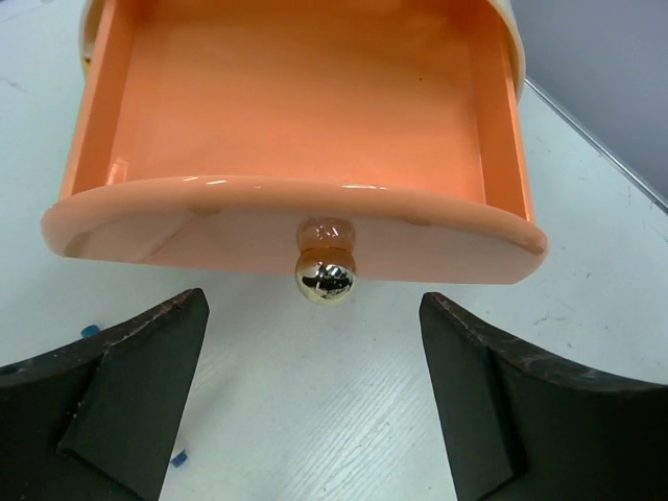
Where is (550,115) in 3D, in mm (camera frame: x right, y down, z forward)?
(273, -169, 494)

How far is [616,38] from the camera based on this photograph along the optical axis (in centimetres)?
45.5

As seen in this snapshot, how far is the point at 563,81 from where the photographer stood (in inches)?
20.43

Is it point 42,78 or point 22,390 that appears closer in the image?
point 22,390

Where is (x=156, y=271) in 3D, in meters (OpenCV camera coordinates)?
(-0.140, 0.014, 0.335)

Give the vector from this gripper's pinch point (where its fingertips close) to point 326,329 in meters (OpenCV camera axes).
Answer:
(0.005, 0.047, 0.202)

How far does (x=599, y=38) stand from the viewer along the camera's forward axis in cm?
46.5

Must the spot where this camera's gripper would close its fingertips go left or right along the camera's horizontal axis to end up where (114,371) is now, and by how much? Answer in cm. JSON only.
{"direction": "left", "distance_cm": 4.1}

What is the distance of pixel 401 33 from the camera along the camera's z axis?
0.227 m

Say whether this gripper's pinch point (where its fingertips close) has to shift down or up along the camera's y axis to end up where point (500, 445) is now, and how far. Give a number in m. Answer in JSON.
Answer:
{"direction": "down", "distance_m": 0.022}

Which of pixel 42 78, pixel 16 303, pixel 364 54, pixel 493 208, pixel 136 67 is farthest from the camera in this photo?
pixel 42 78

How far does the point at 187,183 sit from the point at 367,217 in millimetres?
52

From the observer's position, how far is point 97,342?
0.307ft

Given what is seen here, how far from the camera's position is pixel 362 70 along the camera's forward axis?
216 mm

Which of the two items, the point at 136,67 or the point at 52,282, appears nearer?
the point at 136,67

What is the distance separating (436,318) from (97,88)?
0.156 metres

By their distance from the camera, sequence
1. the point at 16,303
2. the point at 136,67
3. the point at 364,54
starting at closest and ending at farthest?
the point at 136,67 → the point at 364,54 → the point at 16,303

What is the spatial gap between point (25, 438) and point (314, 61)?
0.201 m

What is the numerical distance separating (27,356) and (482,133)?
0.342 metres

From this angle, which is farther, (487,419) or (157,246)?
(157,246)

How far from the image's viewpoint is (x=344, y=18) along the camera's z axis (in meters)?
0.222

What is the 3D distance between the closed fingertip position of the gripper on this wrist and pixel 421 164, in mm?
101

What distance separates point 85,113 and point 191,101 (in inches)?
1.93

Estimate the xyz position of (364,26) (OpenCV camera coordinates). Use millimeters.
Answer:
(21, -125, 224)

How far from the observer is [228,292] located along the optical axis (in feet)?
1.124

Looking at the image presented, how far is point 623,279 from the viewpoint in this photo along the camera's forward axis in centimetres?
43.9

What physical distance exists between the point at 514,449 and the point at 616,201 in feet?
1.669
